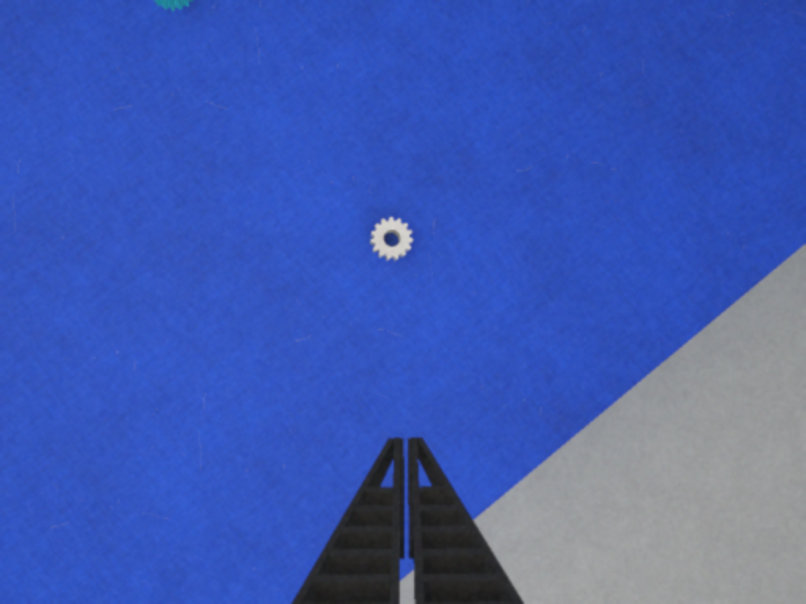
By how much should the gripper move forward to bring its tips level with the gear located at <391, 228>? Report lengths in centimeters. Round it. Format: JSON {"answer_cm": 25}
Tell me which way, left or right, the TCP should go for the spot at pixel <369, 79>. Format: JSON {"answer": "left"}
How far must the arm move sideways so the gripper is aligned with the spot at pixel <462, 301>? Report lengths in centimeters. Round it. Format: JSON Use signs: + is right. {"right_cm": 4}
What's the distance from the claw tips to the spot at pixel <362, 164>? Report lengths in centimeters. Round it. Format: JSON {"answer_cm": 28}
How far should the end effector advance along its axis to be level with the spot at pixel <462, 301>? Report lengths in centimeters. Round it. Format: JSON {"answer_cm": 25}
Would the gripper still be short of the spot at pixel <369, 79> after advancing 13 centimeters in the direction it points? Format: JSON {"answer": true}
